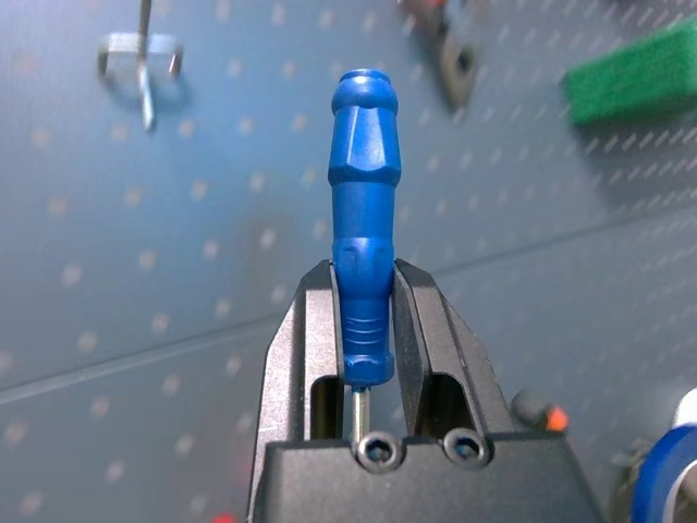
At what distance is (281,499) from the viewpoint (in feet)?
0.26

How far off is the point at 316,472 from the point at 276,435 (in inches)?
0.83

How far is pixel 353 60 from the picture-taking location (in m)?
0.22

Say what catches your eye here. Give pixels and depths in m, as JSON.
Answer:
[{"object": "blue-handled screwdriver", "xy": [364, 229], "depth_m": 0.172}]

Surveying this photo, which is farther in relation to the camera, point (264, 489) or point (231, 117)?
point (231, 117)

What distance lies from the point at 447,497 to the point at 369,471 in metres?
0.02

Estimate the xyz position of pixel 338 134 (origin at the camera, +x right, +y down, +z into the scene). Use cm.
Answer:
(-0.4, -5.3, 17.5)

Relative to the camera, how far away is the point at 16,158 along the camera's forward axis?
0.16 m

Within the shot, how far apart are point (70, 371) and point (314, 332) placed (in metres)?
0.10

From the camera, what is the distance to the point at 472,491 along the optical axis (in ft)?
0.28

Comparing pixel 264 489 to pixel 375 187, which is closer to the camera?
pixel 264 489

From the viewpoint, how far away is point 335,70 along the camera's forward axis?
21.4cm

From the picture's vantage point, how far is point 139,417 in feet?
0.53

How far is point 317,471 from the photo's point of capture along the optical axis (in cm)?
8.6

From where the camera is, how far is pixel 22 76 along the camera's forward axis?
0.524ft

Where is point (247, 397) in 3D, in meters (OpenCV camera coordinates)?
(-0.041, 0.055, 0.176)

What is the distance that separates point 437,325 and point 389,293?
0.142ft
